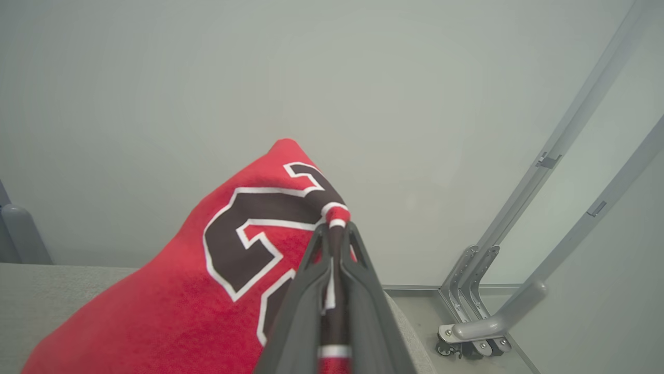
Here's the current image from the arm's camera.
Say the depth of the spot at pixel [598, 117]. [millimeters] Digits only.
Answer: 491
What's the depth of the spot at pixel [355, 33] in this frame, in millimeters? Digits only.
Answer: 361
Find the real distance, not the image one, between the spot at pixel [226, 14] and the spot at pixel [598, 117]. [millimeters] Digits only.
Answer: 697
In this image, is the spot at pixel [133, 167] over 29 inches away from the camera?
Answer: No.
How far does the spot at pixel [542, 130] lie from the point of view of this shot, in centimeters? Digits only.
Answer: 50.8
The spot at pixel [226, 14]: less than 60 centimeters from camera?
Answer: Yes.
